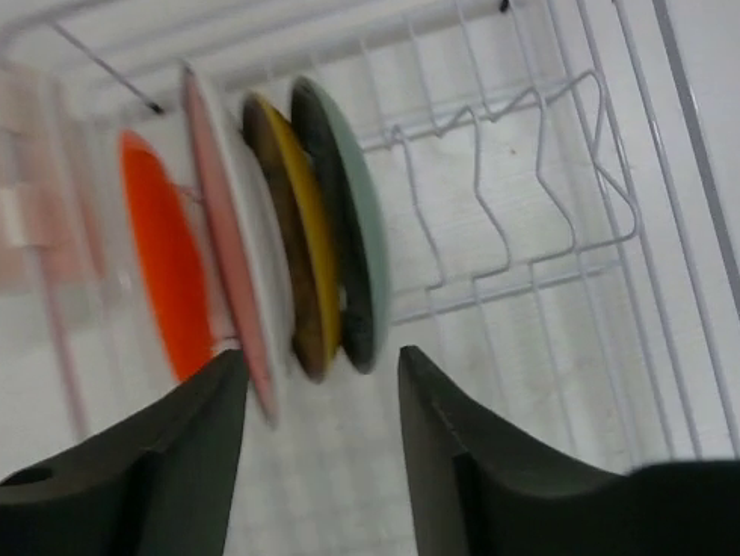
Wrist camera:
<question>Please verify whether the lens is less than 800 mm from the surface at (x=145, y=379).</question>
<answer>yes</answer>
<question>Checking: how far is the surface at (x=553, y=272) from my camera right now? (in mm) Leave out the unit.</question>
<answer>364</answer>
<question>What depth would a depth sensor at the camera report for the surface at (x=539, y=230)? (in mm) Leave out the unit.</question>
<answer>364</answer>
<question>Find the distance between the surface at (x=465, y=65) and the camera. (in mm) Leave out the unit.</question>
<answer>367</answer>
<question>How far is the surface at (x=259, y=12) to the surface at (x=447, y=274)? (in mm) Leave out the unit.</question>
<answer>204</answer>
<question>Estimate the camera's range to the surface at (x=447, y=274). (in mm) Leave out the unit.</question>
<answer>370</answer>
